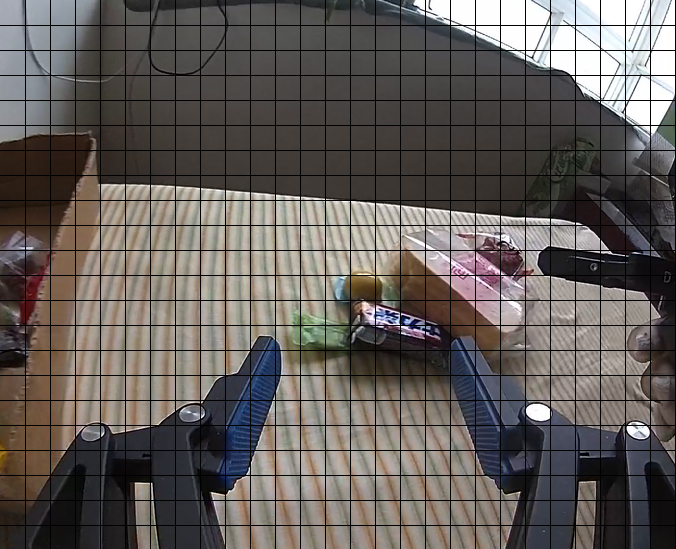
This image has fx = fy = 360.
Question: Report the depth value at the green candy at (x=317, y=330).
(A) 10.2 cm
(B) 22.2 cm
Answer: (B)

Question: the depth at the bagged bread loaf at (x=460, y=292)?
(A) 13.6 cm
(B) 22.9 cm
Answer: (B)

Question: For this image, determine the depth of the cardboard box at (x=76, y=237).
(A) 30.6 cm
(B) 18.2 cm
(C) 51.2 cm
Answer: (B)

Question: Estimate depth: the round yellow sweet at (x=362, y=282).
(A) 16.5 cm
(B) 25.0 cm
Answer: (B)

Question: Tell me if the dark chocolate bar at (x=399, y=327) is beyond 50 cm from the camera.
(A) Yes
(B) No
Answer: (B)

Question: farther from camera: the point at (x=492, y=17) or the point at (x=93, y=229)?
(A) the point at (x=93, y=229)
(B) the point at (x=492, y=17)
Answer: (B)

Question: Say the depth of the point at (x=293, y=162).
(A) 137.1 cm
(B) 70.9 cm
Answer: (B)

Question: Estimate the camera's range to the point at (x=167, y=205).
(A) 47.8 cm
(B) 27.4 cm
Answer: (B)

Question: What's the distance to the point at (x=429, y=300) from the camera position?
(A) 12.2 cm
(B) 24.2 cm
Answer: (B)

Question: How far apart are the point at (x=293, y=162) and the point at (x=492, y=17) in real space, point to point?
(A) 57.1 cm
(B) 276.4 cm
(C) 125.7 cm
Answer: (C)

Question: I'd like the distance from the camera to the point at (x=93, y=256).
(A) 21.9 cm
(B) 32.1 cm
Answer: (A)

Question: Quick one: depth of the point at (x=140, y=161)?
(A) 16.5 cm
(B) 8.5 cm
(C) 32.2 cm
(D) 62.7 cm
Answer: (D)

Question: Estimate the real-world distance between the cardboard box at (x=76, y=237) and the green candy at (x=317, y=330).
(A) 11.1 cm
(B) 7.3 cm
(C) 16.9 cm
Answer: (C)

